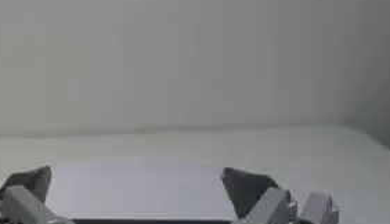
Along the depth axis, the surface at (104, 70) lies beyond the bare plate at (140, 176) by 159mm.
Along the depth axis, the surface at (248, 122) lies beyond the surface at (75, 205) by 236mm.
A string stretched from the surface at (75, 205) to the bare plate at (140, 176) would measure 65mm.
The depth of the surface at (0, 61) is 559mm.
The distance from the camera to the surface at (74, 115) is 591mm.
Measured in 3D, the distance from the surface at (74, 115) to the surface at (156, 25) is 162mm.
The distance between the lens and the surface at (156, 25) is 571mm.
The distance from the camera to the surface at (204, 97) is 606mm.
